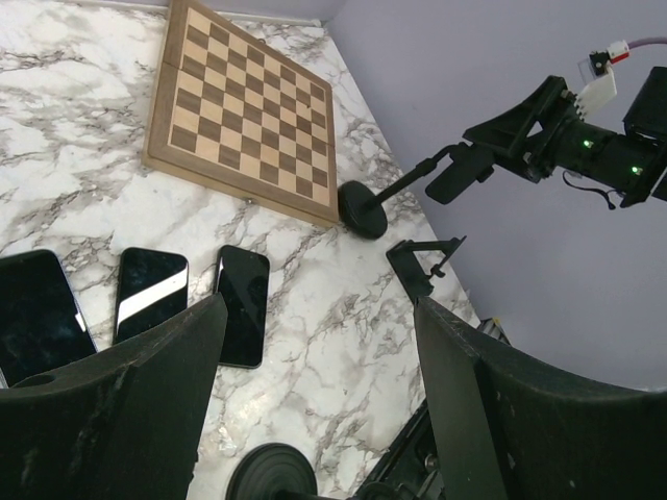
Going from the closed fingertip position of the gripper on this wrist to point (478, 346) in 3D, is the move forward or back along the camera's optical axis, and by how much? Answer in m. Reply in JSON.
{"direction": "back", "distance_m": 0.054}

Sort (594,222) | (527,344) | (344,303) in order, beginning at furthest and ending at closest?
1. (527,344)
2. (594,222)
3. (344,303)

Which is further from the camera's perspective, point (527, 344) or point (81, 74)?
point (527, 344)

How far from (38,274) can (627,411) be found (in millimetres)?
442

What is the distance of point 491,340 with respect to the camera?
10.0 centimetres

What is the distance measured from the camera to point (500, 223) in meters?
0.82

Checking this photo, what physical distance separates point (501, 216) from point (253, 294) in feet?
1.79

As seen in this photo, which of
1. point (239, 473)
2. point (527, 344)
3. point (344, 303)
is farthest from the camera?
point (527, 344)

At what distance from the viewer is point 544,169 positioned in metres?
0.52

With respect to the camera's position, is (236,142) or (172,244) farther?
(236,142)

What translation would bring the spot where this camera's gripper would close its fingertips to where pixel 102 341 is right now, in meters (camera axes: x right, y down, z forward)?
(-0.220, 0.065, 0.243)

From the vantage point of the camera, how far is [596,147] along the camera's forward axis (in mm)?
456

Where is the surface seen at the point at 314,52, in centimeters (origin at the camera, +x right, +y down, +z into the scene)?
(-4.3, -39.4, 79.1)

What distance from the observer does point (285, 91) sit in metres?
0.66

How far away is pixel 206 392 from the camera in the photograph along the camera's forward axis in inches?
5.08

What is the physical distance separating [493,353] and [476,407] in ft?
0.04

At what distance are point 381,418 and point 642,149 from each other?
469mm

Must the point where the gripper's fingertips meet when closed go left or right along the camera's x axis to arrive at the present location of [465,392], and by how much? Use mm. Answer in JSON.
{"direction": "right", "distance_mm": 36}

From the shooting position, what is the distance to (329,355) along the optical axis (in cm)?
57.3

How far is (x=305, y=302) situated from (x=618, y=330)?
0.61 metres

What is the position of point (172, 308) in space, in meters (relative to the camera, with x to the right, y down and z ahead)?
(-0.177, 0.058, 0.440)

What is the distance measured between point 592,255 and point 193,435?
811 mm

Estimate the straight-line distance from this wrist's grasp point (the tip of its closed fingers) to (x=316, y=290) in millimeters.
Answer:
449

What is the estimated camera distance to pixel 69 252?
0.40m

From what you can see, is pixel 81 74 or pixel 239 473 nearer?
pixel 239 473

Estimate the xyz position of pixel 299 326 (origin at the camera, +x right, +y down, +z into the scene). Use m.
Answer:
(-0.050, 0.097, 0.554)

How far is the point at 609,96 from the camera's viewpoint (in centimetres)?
50.3
